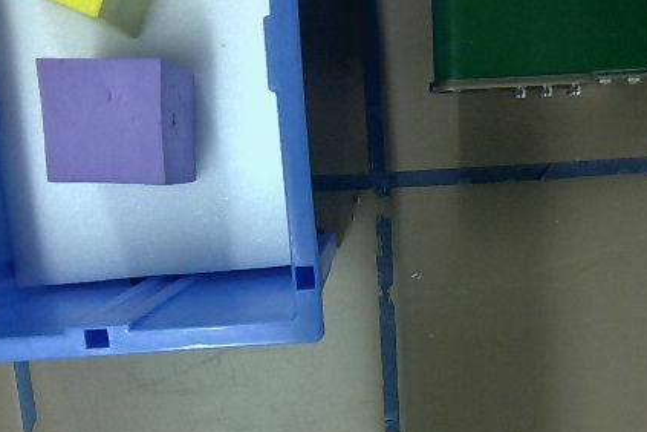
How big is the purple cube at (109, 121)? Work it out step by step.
Physical span ≈ 7.7 cm
Opposite edges: (42, 121), (195, 121)
Apparent span = 195 - 42 = 153 px
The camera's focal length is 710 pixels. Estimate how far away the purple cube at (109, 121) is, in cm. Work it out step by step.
Depth = focal length · physical span / apparent span = 710 · 7.7 / 153 = 35.7 cm
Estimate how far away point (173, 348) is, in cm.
32.4
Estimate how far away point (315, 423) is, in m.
0.474
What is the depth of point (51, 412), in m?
0.475
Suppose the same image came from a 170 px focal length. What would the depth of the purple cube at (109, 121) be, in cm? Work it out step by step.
Depth = focal length · physical span / apparent span = 170 · 7.7 / 153 = 8.6 cm
